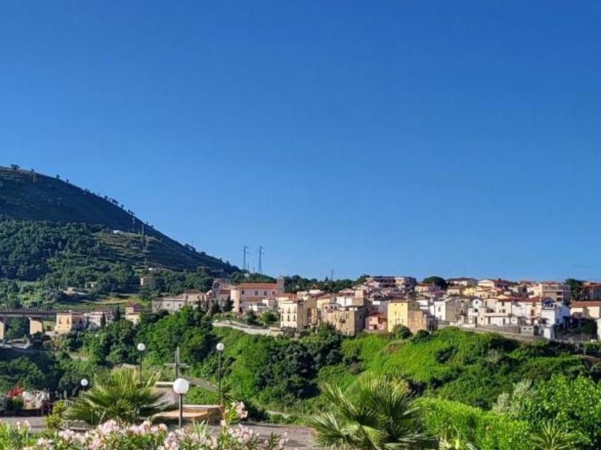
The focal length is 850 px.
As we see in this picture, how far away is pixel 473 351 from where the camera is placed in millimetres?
61085

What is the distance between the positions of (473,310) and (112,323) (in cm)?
3298

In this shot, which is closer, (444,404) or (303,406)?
(444,404)

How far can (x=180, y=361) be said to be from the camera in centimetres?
6536

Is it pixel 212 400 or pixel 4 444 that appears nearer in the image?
pixel 4 444

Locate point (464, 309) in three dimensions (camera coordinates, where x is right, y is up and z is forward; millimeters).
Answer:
(14545, -7683, 77598)

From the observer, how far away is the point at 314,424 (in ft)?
40.4

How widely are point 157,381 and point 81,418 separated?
1234 millimetres

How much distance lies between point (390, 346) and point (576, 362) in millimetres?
14207

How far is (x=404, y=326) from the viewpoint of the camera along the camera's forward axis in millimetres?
71383

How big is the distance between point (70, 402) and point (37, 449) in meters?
7.14

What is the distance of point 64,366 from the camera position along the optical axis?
62.5 metres

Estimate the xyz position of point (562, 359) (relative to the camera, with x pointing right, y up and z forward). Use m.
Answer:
(17.24, -9.03, 58.00)

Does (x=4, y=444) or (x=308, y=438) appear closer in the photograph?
(x=4, y=444)

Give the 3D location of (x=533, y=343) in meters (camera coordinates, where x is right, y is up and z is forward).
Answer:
(16.43, -8.56, 61.88)

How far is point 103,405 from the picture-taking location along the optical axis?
11326 mm

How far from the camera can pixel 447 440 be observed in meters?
18.2

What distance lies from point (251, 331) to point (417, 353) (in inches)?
685

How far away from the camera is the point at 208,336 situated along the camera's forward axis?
73230mm

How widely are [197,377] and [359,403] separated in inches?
2164

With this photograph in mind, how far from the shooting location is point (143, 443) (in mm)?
5912

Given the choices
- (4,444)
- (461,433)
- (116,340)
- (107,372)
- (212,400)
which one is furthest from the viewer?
(116,340)

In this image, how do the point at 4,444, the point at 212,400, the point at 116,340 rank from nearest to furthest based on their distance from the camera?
1. the point at 4,444
2. the point at 212,400
3. the point at 116,340
